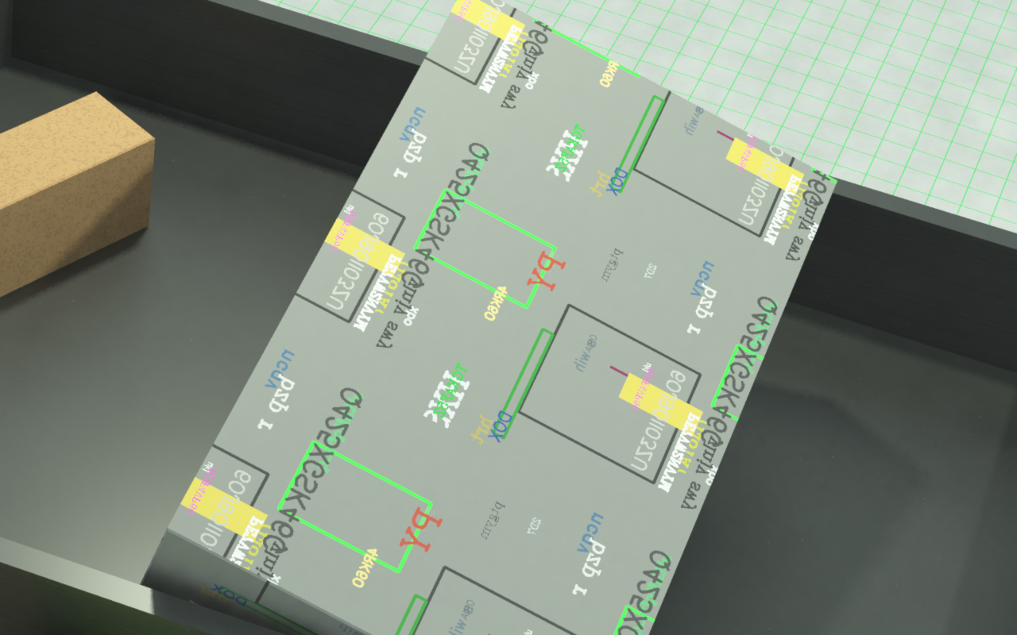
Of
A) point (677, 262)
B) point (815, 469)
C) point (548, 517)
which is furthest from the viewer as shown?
point (815, 469)

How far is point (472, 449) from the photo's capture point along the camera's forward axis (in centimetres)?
119.8

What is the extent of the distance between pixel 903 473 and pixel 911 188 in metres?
1.238

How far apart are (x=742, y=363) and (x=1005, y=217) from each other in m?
1.353

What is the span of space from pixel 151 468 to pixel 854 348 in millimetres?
354

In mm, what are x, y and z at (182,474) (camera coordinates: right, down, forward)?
(-144, 70, 1306)

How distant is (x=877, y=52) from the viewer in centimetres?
273.1

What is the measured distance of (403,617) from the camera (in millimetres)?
1149

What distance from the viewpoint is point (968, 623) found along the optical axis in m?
1.302

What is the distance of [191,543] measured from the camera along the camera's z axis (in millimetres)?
1138

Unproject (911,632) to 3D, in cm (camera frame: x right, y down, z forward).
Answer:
(17.7, 13.8, 129.3)

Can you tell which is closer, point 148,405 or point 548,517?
point 548,517

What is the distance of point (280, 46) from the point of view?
1.456 m

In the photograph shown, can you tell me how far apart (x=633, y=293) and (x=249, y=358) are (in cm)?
20.6

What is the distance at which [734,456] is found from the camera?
1.363 metres

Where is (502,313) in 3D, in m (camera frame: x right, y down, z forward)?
(-0.002, -0.002, 1.236)

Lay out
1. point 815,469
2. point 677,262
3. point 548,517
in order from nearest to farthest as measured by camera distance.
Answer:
1. point 548,517
2. point 677,262
3. point 815,469

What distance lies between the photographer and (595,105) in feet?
4.288

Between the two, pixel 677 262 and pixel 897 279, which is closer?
pixel 677 262

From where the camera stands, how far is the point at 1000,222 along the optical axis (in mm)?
2562

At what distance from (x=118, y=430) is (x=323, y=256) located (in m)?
0.159

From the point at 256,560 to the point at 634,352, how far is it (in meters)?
0.200
